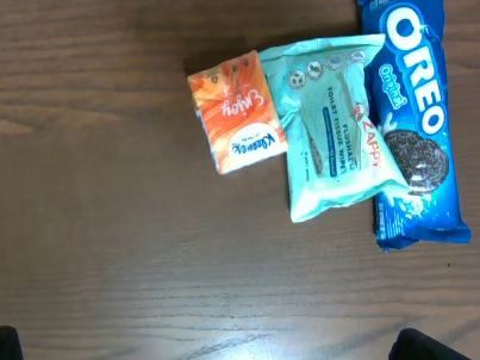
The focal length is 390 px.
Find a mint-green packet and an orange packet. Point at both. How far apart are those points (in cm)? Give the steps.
Mint-green packet: pixel (341, 163), depth ≈ 25.8 cm
Orange packet: pixel (230, 87), depth ≈ 27.1 cm
Gap in the image plane ≈ 9.1 cm
Depth gap = 27.1 - 25.8 = 1.3 cm
Distance = √(gap in the image plane² + depth gap²) = √(9.1² + 1.3²) = 9.2 cm
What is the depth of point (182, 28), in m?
0.303
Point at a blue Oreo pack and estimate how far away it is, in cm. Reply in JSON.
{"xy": [418, 213], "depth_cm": 26.5}
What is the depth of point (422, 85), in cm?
25.2
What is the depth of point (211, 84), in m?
0.274
